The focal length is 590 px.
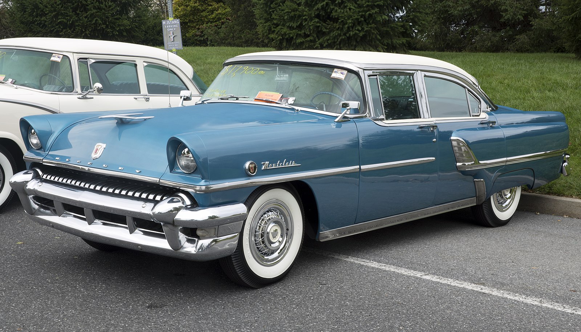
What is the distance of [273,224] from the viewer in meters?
3.78

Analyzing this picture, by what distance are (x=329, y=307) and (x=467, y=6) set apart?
27.3 meters

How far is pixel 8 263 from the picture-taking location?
4.14m

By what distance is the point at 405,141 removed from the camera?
459cm

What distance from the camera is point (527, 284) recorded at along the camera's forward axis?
159 inches

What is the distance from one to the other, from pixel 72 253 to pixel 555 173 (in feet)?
15.6

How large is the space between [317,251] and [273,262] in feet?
3.09

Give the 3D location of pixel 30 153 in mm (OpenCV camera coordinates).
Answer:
(-1825, -91, 4113)

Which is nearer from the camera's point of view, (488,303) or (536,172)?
(488,303)

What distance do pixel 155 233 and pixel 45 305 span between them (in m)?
0.75

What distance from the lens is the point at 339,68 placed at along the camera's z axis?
4570mm

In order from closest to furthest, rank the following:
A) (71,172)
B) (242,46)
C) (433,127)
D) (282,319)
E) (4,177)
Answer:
1. (282,319)
2. (71,172)
3. (433,127)
4. (4,177)
5. (242,46)

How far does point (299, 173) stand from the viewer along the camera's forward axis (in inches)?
150

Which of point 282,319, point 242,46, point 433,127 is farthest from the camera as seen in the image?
point 242,46

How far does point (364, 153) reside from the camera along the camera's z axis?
4.25m

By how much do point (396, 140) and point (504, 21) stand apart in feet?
91.1

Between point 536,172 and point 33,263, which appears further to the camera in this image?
point 536,172

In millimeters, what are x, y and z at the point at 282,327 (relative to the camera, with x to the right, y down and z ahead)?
(-43, 881, 3197)

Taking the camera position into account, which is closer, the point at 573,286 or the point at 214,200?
the point at 214,200

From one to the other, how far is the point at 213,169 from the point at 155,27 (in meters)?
34.0

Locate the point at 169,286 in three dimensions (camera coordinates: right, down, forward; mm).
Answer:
(-779, 775, 3758)

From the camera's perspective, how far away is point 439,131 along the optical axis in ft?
16.1

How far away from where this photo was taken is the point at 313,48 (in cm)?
1812
